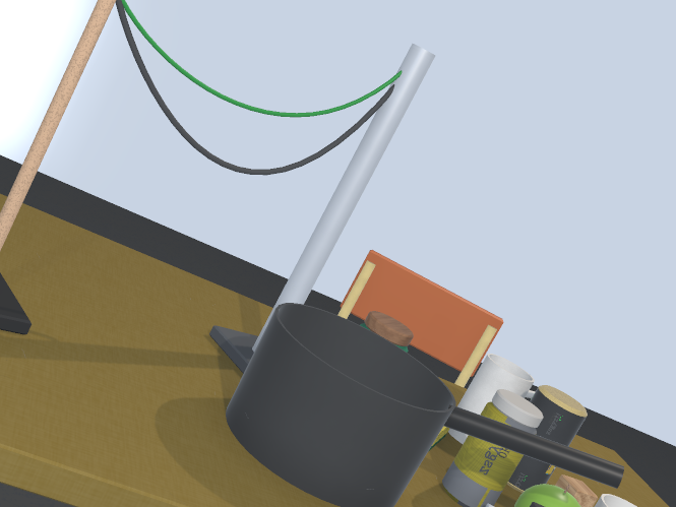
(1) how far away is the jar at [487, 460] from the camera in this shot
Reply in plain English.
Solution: The jar at [487, 460] sits about 106.1 centimeters away.
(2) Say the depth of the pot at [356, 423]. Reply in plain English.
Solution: I'd estimate 90.0 centimeters.
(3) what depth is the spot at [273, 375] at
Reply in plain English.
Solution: Estimated at 93.0 centimeters.
